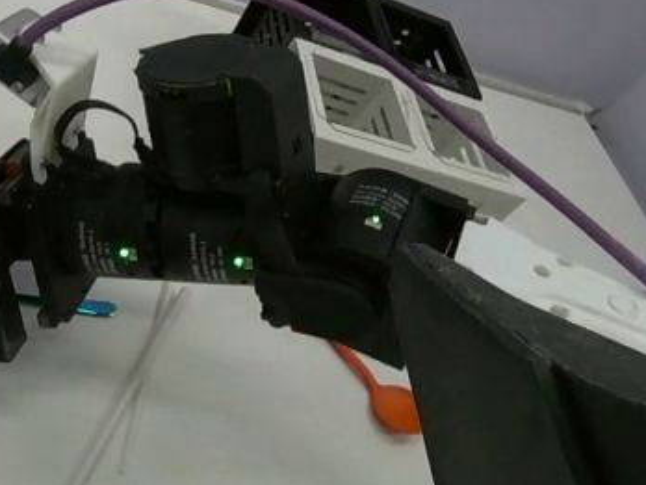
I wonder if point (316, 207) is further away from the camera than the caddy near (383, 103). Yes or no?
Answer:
No.
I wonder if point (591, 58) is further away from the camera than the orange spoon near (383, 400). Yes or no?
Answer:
Yes.
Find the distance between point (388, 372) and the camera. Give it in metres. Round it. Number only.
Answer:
0.57
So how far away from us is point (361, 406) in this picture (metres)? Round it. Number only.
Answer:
0.54
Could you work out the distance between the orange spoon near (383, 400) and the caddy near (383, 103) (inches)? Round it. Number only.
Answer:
9
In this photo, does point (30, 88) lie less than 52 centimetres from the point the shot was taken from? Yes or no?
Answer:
Yes.
